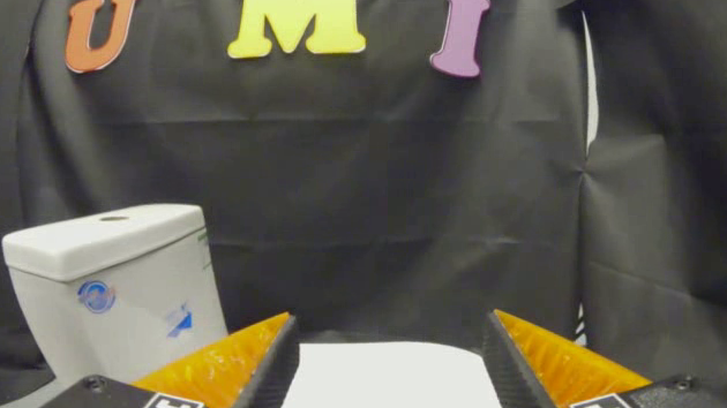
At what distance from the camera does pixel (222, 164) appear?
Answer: 42.4 in
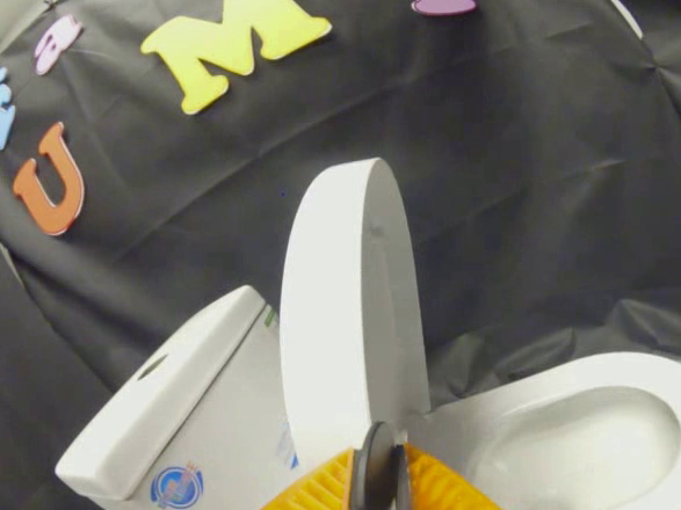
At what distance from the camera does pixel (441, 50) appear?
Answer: 29.7 in
